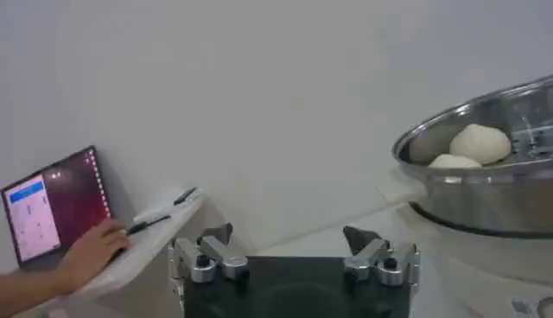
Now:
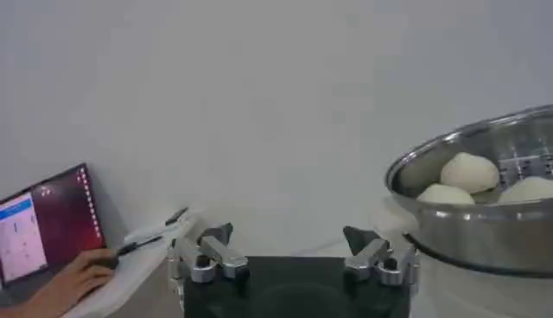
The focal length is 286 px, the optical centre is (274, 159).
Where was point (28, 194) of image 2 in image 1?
[40, 177]
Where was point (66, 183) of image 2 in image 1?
[75, 165]
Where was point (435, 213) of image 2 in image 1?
[444, 180]
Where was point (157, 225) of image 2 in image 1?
[166, 204]
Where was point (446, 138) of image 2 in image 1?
[456, 110]
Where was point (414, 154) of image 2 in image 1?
[423, 126]
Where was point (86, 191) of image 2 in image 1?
[96, 172]
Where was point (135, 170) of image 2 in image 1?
[142, 151]
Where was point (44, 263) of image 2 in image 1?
[57, 242]
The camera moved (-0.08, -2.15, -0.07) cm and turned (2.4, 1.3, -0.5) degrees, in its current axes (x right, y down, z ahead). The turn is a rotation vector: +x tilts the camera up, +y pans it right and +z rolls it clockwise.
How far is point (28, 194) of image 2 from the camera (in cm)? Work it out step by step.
Same point in image 1: (40, 177)
Lens distortion: small
Corrected for the turn = (40, 177) rotated by (-2.4, -1.3, 0.5) degrees = (28, 187)
Disparity in y = 187 - 194 = -7 px, too small to triangulate
Depth ~ 81.2 cm
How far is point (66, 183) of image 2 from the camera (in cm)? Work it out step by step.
Same point in image 1: (75, 165)
Lens distortion: small
Corrected for the turn = (75, 165) rotated by (-2.4, -1.3, 0.5) degrees = (65, 175)
Disparity in y = 175 - 183 = -8 px, too small to triangulate
Depth ~ 78.3 cm
